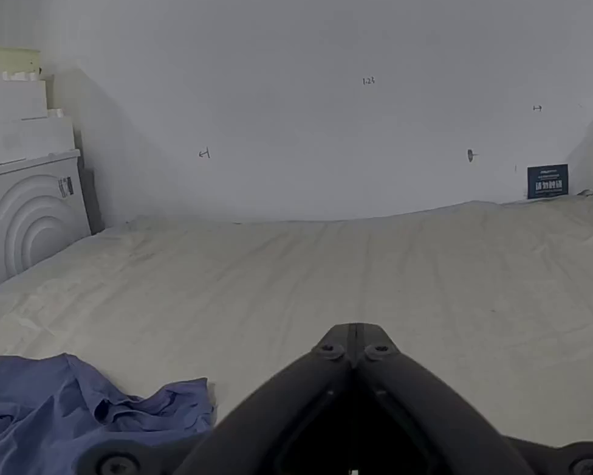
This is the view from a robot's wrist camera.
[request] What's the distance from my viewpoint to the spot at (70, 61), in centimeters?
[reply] About 129.5 centimeters from the camera.
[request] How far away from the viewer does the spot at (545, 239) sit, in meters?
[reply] About 0.682 meters.
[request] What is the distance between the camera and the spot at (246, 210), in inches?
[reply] Roughly 51.3 inches from the viewpoint.
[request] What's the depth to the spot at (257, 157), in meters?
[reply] I'd say 1.227 meters.
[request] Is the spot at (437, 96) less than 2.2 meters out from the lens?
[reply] yes
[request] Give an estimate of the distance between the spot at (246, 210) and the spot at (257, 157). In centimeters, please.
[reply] It's about 20.4 centimeters.
